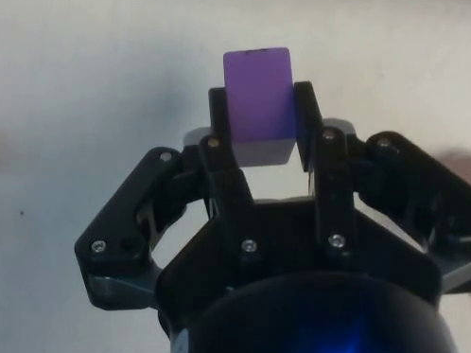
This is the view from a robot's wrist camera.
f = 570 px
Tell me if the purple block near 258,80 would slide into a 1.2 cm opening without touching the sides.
no
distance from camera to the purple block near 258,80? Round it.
21 cm
